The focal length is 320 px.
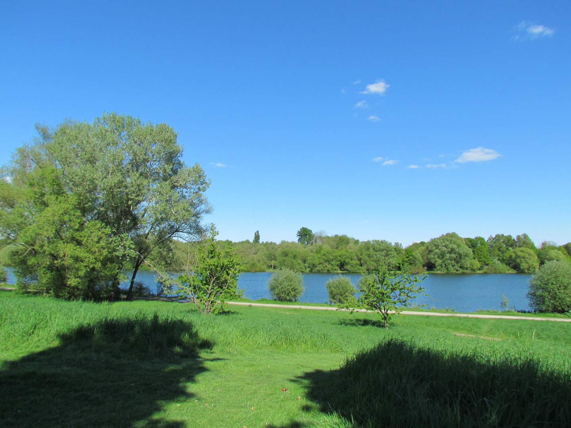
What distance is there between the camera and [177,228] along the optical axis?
92.3ft

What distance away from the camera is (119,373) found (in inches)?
254

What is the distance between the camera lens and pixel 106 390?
5426 mm

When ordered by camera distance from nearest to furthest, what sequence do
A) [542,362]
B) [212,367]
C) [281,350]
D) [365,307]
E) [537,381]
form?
1. [537,381]
2. [542,362]
3. [212,367]
4. [281,350]
5. [365,307]

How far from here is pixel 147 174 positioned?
28.0 metres

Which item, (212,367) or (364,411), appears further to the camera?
(212,367)

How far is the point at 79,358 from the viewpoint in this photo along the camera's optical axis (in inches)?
276

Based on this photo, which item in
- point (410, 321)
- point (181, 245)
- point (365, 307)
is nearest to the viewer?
point (365, 307)

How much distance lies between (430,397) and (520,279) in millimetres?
84516

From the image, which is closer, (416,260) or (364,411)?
(364,411)

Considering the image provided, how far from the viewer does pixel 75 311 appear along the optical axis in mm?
10281

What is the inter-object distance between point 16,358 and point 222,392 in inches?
169

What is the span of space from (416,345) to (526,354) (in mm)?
1938

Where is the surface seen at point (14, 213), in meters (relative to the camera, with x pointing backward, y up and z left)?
(-22.12, 0.04, 18.55)

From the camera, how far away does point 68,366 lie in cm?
638

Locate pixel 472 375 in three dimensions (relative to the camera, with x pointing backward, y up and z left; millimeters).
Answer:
(-4613, -2300, -2662)

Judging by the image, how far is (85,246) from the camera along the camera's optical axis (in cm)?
2258

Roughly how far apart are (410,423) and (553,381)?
2169mm

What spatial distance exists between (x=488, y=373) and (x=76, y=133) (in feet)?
102

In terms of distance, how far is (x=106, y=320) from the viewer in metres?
9.27

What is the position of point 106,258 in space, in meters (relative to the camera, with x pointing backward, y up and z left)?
(-24.45, -3.34, 13.51)

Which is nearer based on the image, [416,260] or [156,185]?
[156,185]

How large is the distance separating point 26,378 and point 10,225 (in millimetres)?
23422
